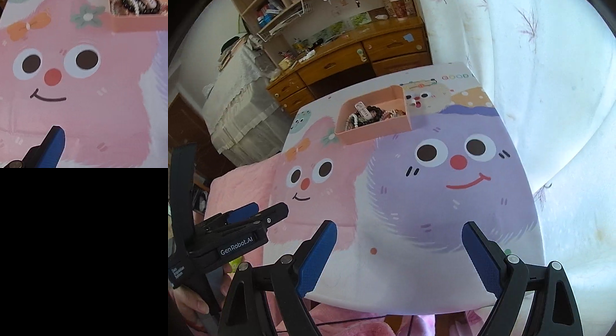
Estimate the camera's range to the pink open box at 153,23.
Around 12.4 inches
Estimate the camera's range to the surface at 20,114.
Around 12.6 inches
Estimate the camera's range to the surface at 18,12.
Around 16.6 inches
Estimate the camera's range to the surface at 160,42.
Around 12.8 inches
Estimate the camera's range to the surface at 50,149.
Around 3.8 inches
